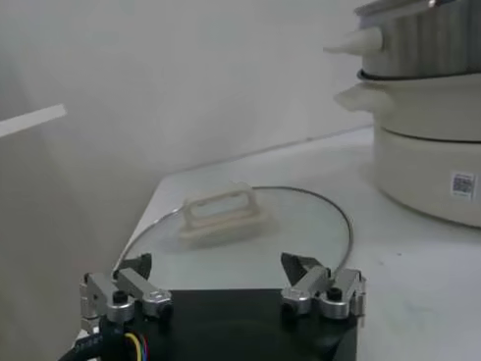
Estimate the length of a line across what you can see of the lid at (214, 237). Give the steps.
Actual size ≈ 29.5 cm
Edge pixels: (133, 239), (351, 235)
Size in the image = √((351 − 133)² + (239 − 235)²) = 218 px
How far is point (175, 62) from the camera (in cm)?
65.2
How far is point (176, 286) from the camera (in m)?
0.35
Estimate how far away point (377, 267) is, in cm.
29.8
